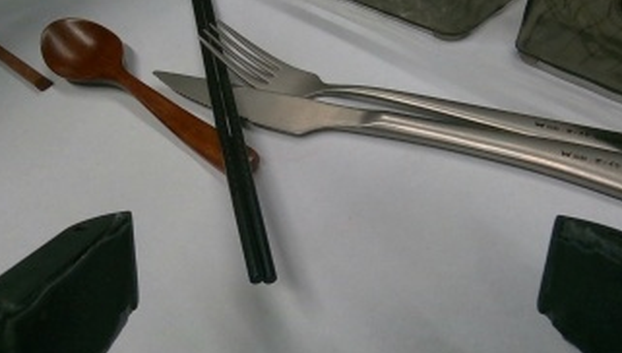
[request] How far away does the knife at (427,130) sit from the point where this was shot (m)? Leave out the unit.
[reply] 0.170
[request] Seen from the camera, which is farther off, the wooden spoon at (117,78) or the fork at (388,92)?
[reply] wooden spoon
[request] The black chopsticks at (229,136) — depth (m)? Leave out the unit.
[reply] 0.176
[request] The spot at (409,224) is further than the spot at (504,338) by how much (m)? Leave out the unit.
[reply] 0.029
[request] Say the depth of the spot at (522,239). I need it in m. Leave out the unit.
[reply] 0.139
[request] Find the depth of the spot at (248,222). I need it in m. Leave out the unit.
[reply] 0.139
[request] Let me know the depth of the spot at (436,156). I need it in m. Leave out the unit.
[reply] 0.168
